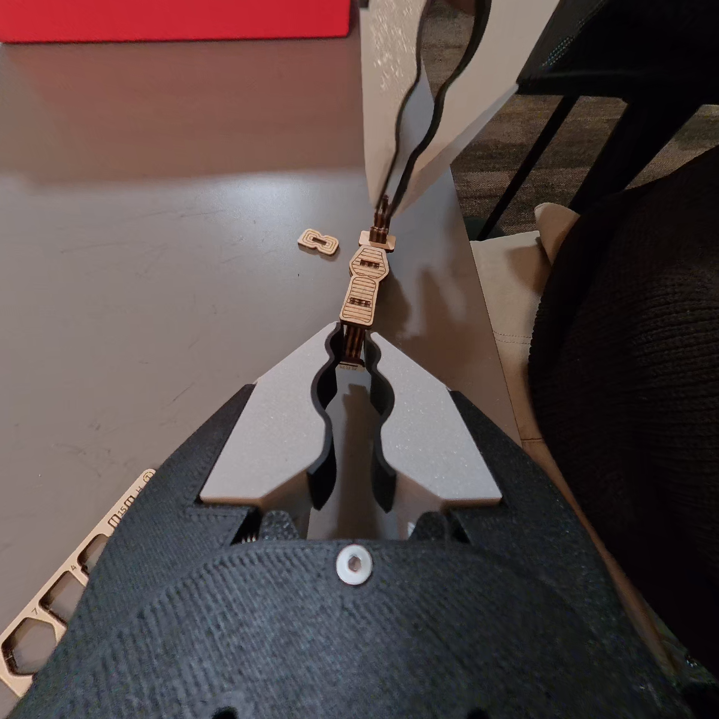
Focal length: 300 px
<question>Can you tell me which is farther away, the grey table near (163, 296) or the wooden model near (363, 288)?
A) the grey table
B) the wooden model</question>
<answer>A</answer>
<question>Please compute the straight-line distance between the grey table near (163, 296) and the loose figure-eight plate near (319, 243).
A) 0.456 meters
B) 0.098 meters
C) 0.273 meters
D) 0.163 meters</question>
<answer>B</answer>
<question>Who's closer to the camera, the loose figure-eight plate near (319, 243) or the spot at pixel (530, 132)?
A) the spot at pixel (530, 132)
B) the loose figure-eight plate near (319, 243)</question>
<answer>B</answer>
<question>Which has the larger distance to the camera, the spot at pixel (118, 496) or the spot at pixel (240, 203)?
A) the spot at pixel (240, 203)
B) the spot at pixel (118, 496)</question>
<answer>A</answer>
